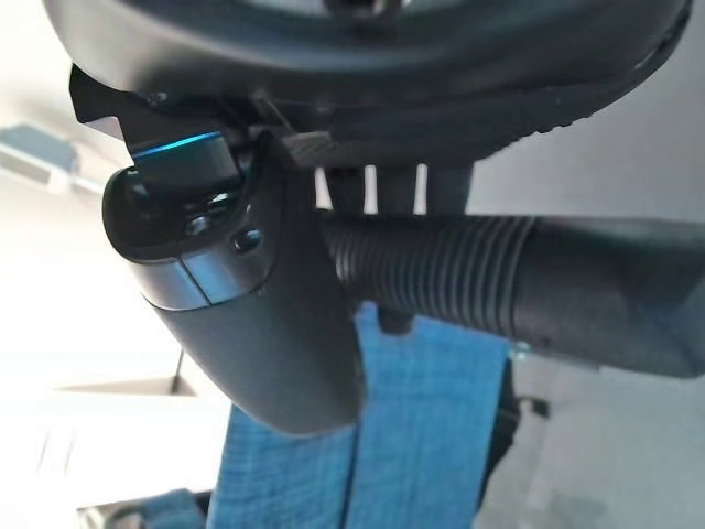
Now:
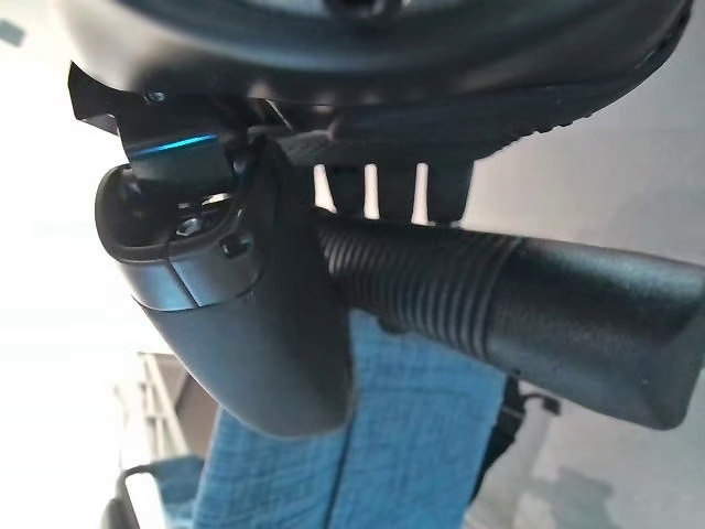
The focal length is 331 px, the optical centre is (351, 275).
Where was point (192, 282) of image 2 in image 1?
moved
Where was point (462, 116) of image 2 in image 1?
on the gripper
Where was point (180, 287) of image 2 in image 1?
moved
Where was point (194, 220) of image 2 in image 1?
moved
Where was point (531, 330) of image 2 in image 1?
on the gripper
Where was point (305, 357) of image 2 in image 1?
on the gripper
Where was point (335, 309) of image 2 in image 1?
on the gripper
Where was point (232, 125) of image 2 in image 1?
on the gripper
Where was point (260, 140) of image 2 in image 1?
on the gripper
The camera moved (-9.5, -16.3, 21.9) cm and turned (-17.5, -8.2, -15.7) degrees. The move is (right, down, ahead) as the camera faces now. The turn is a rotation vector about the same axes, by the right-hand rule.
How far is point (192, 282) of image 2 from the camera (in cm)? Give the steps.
Match in image 1: it moved, so can't triangulate
Depth by eye ≈ 6.2 cm
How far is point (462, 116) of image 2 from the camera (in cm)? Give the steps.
Match in image 1: it moves with the camera, so can't triangulate
Depth by eye ≈ 6.2 cm
